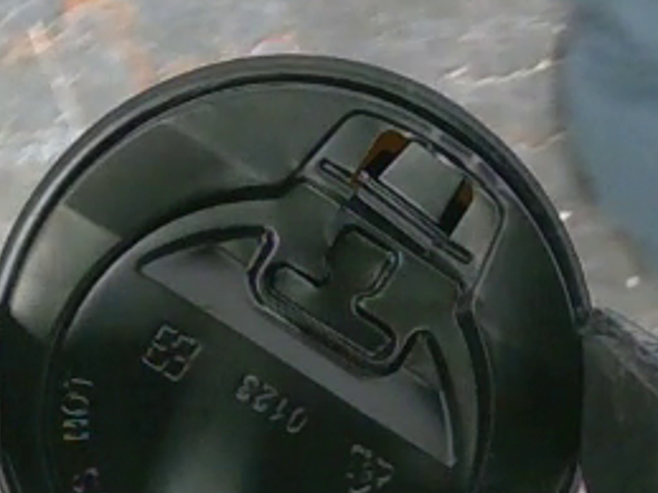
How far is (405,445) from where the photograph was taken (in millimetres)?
148

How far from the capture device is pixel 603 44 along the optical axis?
0.264 metres

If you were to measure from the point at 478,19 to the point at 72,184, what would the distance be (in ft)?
0.527

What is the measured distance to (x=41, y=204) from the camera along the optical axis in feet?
0.476

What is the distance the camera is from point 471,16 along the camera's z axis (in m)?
0.278

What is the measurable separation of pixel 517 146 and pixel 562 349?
5.50 inches

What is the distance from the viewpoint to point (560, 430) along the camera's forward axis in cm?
14.8

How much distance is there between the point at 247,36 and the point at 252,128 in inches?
5.26

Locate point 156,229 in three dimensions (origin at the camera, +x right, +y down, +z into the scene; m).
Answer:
(-0.023, -0.002, 0.143)

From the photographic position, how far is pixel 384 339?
0.145 m

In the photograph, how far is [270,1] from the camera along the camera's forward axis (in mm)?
270

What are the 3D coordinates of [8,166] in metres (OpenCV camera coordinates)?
(-0.077, -0.019, 0.261)

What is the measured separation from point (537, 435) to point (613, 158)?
131mm

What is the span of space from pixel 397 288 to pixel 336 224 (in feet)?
0.038

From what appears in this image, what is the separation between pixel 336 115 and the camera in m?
0.141

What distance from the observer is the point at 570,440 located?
0.486ft

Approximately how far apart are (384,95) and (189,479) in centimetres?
5.7

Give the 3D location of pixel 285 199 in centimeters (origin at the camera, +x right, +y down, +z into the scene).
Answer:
(-0.6, -0.6, 14.2)
